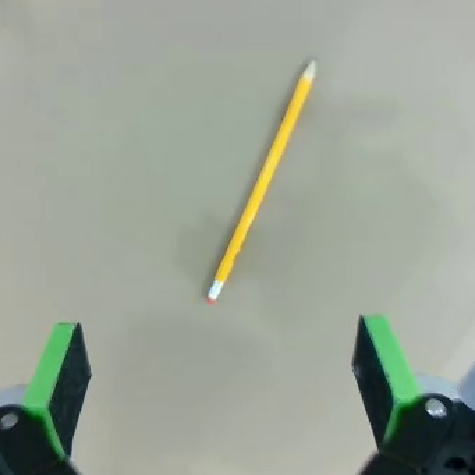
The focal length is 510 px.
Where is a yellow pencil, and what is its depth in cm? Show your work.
Pixel: (261, 180)
Endpoints: (211, 301), (314, 63)
Span in the image = √((314 − 211)² + (301 − 63)²) = 259 px
True span ≈ 17.9 cm
Depth = focal length × true span / span in the image = 510 × 17.9 / 259 = 35.2 cm
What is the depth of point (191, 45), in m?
0.329
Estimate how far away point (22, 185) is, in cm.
34.0
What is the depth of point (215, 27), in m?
0.327
